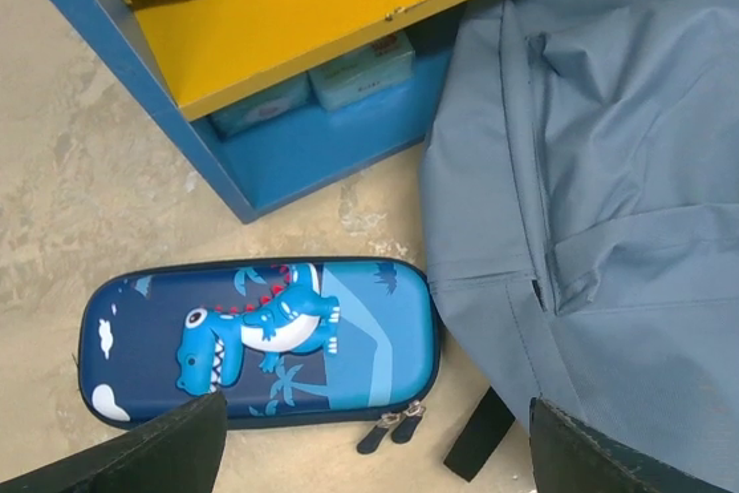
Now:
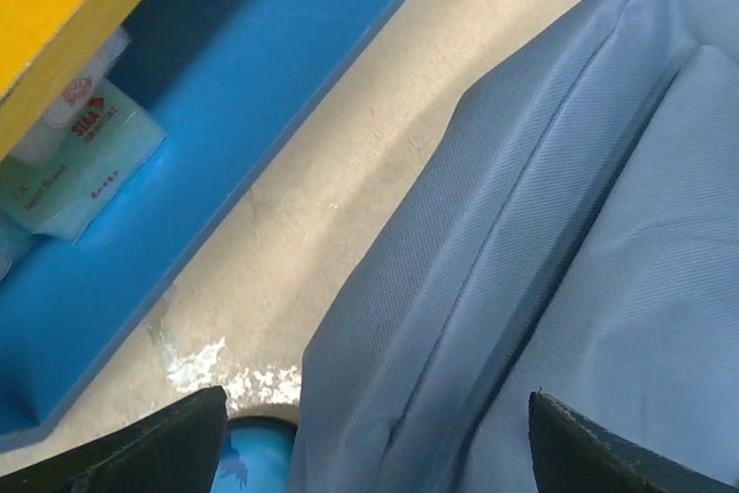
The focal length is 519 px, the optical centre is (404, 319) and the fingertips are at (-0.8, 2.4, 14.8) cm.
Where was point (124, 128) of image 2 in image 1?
[397, 59]
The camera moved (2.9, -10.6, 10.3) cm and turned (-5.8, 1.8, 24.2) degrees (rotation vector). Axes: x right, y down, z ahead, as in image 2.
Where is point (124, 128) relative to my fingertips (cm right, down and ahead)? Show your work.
Same point in image 1: (397, 59)
Lens distortion: small
Without the rotation = (397, 59) rotated by (5.8, -1.8, -24.2) degrees = (256, 21)
Parallax in x = 256 − 124 = 132 px
Pixels from centre = 256 − 404 = -148 px
Depth = (focal length × move right − pixels from centre × move ahead) / parallax = (519 × 2.9 − (-148) × 10.3) / 132 = (1505.1 − (-1524.4)) / 132 = 3029.5 / 132 = 23.0 cm
Right of the camera ≈ -12.6 cm
Down from the camera ≈ -8.6 cm
From the fingertips = (right, down, depth) − fingertips = (-12.6, -8.6, 23.0) − (-0.8, 2.4, 14.8) = (-11.8, -11.0, 8.2) cm
Is that point where the fingertips would close? no
